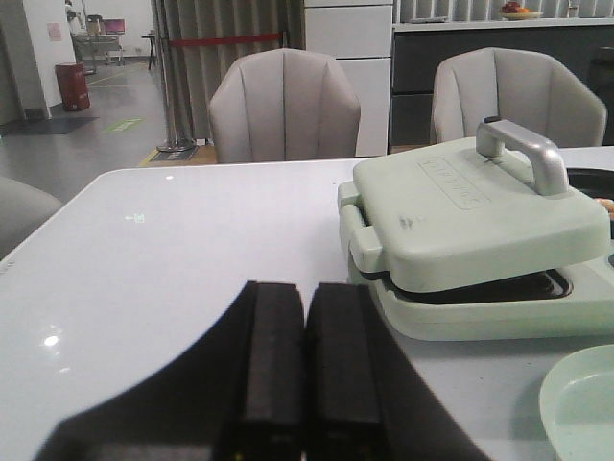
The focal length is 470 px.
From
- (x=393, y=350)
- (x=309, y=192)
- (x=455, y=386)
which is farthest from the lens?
(x=309, y=192)

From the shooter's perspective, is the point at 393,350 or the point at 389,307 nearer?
the point at 393,350

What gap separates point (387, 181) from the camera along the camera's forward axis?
48.2 cm

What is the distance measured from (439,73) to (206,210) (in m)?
0.921

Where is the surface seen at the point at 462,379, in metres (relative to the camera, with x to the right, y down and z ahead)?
(0.119, 0.130, 0.362)

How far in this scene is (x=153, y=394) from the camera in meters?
0.070

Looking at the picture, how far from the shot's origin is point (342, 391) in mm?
76

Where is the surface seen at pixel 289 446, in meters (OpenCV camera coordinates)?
(-0.003, 0.035, 0.071)

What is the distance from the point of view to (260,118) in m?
1.603

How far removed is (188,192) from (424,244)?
20.42 inches

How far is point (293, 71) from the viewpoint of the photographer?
1.604 metres

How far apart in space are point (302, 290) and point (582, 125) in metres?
1.151

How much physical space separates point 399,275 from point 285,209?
362 mm

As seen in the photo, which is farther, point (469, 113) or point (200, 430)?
point (469, 113)

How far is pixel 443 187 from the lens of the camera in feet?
1.434

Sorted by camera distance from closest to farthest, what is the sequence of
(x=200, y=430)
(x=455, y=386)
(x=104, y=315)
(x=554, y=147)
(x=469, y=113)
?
(x=200, y=430) < (x=455, y=386) < (x=554, y=147) < (x=104, y=315) < (x=469, y=113)

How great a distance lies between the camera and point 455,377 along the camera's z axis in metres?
0.364

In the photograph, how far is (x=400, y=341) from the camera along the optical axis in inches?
15.92

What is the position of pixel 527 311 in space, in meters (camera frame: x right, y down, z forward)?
(0.165, 0.077, 0.356)

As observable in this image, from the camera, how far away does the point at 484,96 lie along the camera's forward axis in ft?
4.504

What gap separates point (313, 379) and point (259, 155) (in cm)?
157.3

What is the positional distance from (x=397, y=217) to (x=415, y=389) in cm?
33.0

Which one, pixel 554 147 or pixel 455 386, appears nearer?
pixel 455 386
